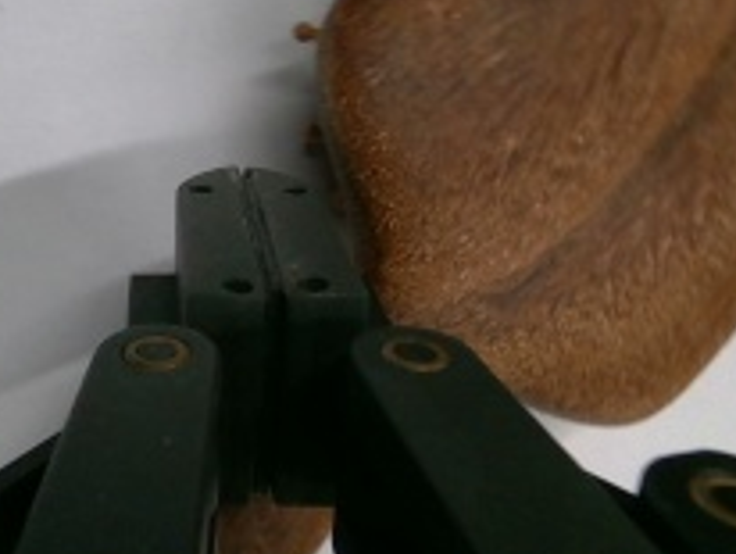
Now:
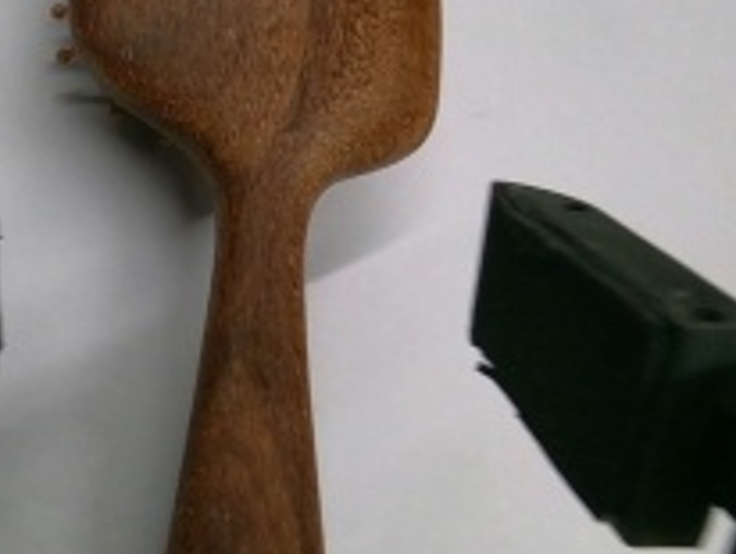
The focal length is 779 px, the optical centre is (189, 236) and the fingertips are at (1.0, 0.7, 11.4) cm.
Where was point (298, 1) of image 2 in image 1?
[618, 161]
